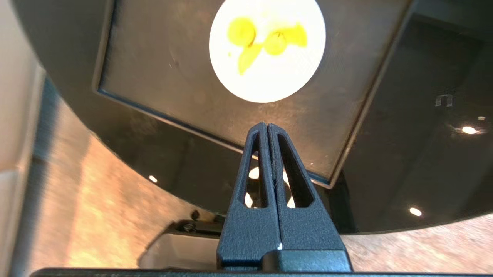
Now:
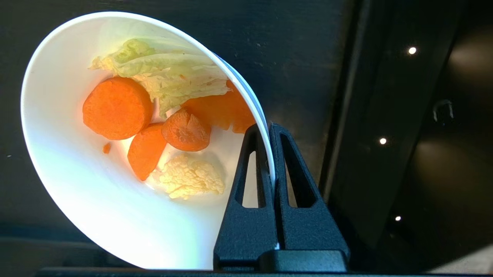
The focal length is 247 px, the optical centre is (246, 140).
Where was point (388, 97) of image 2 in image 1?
[406, 84]
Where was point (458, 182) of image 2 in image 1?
[445, 155]
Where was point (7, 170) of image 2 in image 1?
[168, 76]
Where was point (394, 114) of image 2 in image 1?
[408, 97]
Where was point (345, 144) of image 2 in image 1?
[372, 108]
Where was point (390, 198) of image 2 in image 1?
[395, 155]
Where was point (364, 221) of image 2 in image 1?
[373, 168]
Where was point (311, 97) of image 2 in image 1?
[358, 73]
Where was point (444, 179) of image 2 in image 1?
[435, 150]
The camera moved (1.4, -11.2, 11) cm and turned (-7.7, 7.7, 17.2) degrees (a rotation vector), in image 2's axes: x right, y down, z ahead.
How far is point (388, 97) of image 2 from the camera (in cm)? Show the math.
In image 1: (406, 84)
Lens distortion: small
With the camera's turn undone = (406, 84) rotated by (7.7, -7.7, -17.2) degrees = (342, 14)
Disparity in y = 14 - 97 = -83 px
Pixels from centre = 14 - 140 = -126 px
Depth = (focal length · move down - pixels from centre · move ahead) / disparity = (247 · (-11.2) - (-126) · 11) / (-83) = (-2766.4 - (-1386)) / (-83) = -1380.4 / (-83) = 16.6 cm
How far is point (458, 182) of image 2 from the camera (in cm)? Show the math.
In image 1: (445, 155)
Lens distortion: small
With the camera's turn undone = (445, 155) rotated by (7.7, -7.7, -17.2) degrees = (390, 72)
Disparity in y = 72 - 182 = -110 px
Pixels from centre = 72 - 140 = -68 px
Depth = (focal length · move down - pixels from centre · move ahead) / disparity = (247 · (-11.2) - (-68) · 11) / (-110) = (-2766.4 - (-748)) / (-110) = -2018.4 / (-110) = 18.3 cm
